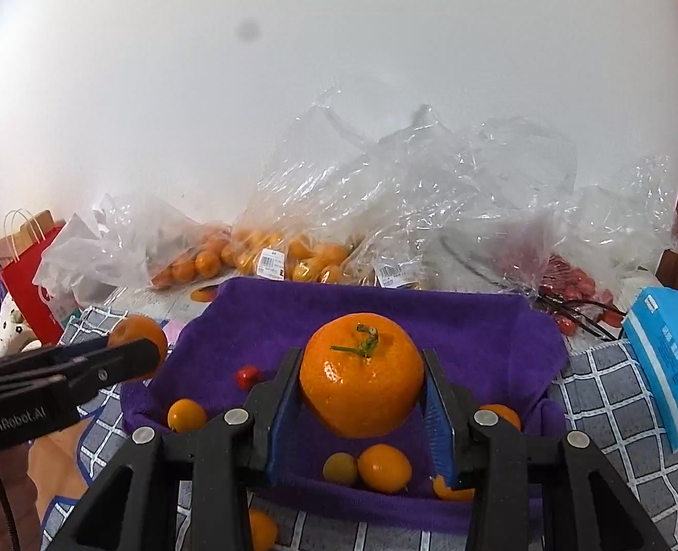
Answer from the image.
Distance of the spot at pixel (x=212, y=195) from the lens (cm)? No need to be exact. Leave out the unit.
50
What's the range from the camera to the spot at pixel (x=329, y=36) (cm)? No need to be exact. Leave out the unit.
33
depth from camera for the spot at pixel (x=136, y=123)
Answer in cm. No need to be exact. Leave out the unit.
45
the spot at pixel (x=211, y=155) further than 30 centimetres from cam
yes
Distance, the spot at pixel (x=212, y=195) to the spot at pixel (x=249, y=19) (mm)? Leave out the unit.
291
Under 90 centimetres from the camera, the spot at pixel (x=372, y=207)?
yes
